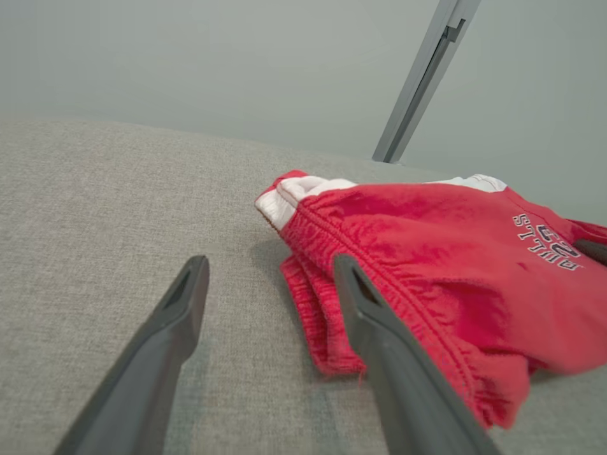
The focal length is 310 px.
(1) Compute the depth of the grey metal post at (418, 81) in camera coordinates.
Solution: 58.6 cm
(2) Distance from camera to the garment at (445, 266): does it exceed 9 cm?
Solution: yes
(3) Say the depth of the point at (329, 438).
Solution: 11.7 cm
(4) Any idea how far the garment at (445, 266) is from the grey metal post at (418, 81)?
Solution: 54.3 cm
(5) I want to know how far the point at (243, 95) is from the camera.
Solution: 54.8 cm
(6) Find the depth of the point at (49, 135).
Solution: 23.8 cm
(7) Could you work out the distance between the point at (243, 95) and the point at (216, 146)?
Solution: 30.2 cm
